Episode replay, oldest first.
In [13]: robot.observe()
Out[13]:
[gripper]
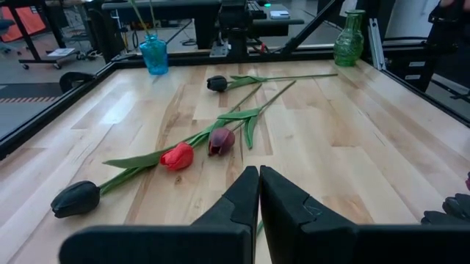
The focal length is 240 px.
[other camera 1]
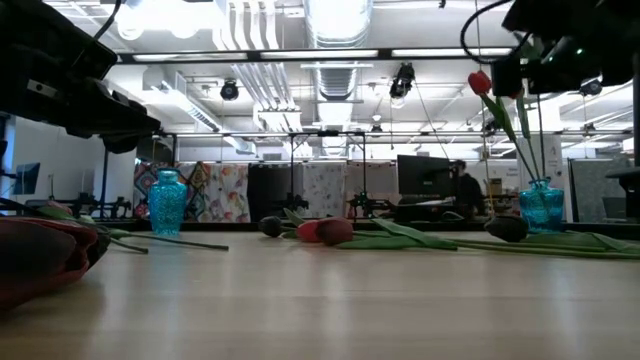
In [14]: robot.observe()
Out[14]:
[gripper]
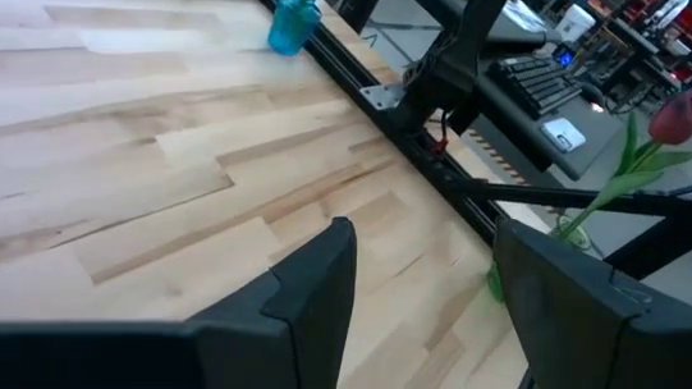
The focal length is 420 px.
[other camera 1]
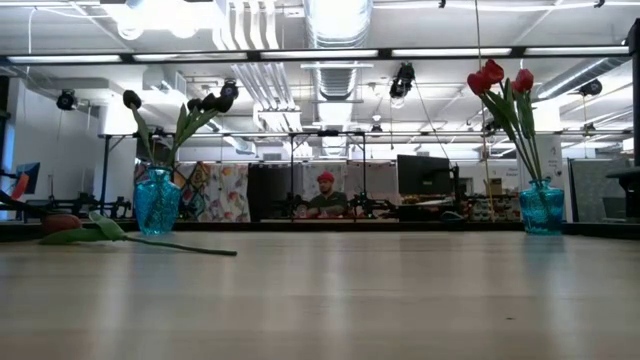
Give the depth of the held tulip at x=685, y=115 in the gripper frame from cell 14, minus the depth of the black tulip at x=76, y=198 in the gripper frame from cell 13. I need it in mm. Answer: 82
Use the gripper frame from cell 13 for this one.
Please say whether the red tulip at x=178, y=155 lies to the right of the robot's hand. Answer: No
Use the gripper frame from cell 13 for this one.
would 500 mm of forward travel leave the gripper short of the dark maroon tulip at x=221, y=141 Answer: No
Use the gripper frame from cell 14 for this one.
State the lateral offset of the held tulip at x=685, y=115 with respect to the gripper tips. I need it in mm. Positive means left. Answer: -228
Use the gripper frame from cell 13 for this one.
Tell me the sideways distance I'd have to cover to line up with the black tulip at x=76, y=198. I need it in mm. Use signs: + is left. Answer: 183
